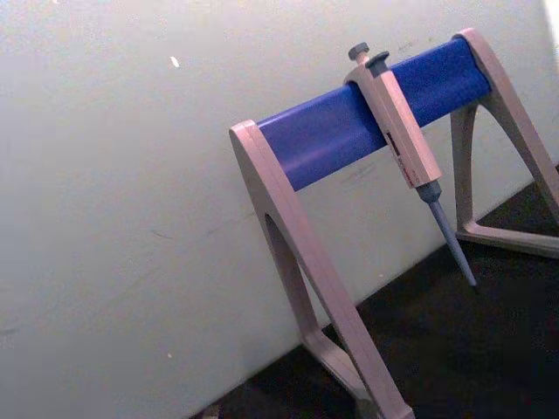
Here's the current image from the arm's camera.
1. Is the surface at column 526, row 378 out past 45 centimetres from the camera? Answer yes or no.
No
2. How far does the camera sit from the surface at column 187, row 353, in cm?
About 39.4 centimetres
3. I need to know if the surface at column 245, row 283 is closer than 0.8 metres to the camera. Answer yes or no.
Yes
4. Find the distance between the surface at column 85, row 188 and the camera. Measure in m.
About 0.334 metres
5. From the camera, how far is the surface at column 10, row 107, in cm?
About 30.4 centimetres
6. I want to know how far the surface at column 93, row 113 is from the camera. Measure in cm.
About 32.6 centimetres
